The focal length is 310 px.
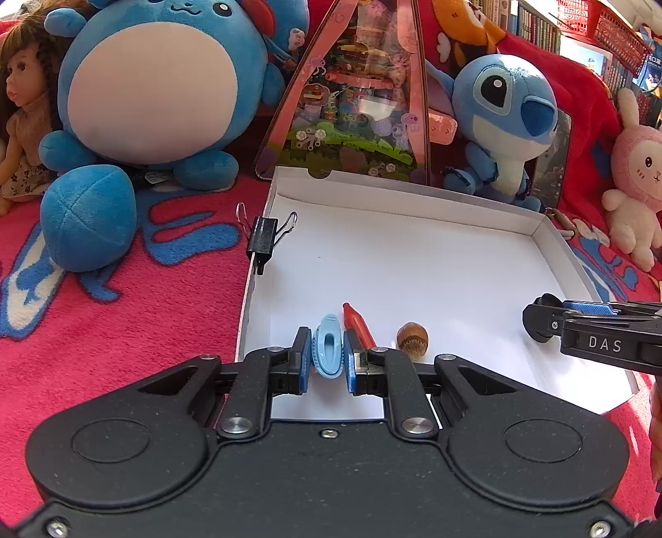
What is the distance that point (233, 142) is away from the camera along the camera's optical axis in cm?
28.4

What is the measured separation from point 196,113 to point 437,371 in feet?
0.781

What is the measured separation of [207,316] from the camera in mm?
175

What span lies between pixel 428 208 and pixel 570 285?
0.173m

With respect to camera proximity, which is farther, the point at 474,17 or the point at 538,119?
the point at 474,17

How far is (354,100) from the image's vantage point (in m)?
0.263

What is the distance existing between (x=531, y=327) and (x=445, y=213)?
138 mm

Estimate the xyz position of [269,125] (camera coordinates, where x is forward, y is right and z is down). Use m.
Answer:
(0.279, -0.058, -0.132)

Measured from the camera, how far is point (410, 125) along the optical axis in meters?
0.267

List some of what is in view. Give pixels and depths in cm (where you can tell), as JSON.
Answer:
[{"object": "doll", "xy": [21, 116]}, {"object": "light blue plastic clip", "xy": [329, 350]}, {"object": "pink triangular toy box", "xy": [355, 95], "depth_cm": 26.1}, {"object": "brown nut", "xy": [411, 339], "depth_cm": 17.1}, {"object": "white shallow box", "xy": [414, 215], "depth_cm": 28.4}, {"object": "black binder clip", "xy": [264, 240], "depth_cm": 18.1}]

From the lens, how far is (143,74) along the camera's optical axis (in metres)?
0.167

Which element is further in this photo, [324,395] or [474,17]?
[474,17]

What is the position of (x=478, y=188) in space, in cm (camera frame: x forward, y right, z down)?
(30.8, 16.7, -8.0)

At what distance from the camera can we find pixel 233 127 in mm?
247

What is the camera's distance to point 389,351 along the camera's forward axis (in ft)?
0.340

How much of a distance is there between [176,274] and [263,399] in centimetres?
15.2

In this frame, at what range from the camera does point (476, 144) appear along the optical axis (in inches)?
11.90
